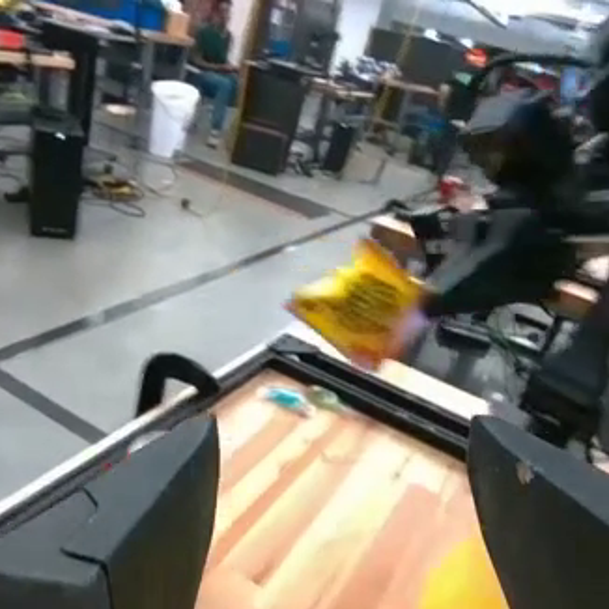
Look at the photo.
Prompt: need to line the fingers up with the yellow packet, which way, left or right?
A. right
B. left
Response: A

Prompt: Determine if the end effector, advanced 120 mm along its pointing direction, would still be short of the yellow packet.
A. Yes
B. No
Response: A

